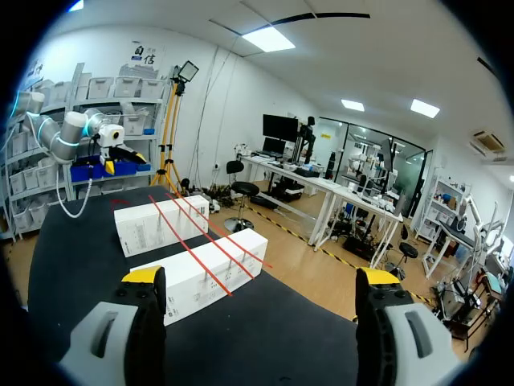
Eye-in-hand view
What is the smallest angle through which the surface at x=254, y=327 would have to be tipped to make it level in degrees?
0

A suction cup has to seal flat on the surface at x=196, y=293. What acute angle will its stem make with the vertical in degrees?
89

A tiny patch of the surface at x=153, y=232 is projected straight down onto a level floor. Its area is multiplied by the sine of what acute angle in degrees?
0

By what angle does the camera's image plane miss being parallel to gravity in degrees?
20

